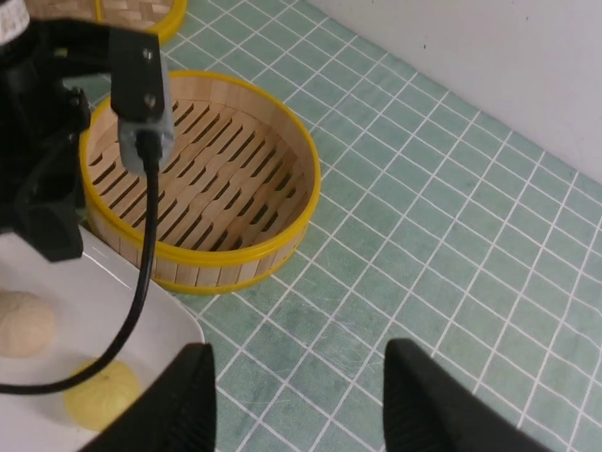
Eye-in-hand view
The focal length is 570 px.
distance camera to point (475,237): 25.4 inches.
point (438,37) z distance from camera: 29.1 inches.
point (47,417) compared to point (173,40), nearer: Point (47,417).
